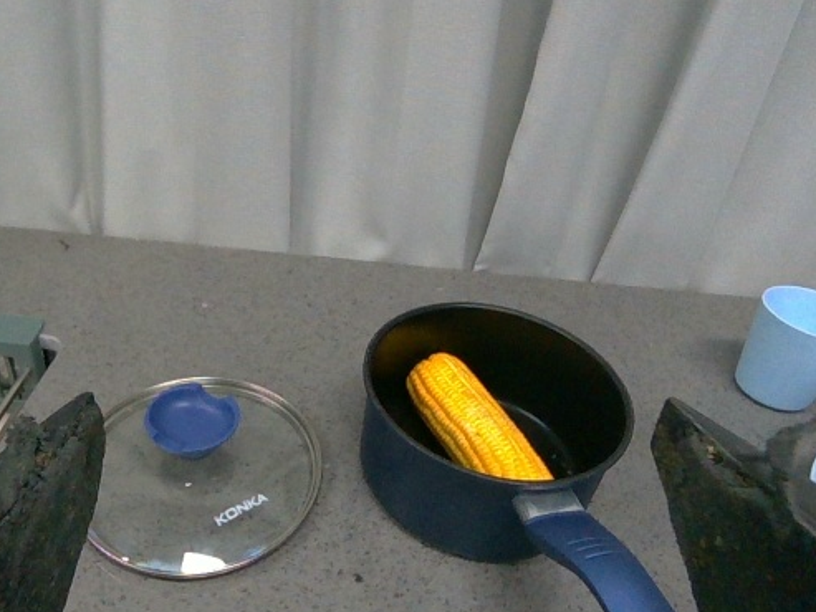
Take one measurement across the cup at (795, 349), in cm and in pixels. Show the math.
True size ≈ 10.4 cm
Edge pixels: (776, 407), (815, 289)
Apparent size = √((815 - 776)² + (407 - 289)²) = 124 px
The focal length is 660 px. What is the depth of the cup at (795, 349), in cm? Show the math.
Depth = focal length × true size / apparent size = 660 × 10.4 / 124 = 55.4 cm
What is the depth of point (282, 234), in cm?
70.5
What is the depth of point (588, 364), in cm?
46.3
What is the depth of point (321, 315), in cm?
62.7
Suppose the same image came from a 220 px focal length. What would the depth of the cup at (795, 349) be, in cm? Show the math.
Depth = focal length × true size / apparent size = 220 × 10.4 / 124 = 18.5 cm
